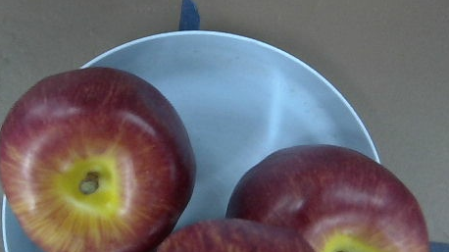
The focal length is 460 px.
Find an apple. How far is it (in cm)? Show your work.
Position in the image: (96, 164)
Edges: (7, 197), (187, 132)
Size in the image = √((187 - 7)² + (197 - 132)²) = 191 px
Real size ≈ 7.0 cm
Distance from the camera = focal length × real size / size in the image = 460 × 7.0 / 191 = 16.9 cm
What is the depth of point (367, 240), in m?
0.17
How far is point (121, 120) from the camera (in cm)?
15.9
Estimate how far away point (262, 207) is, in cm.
17.6
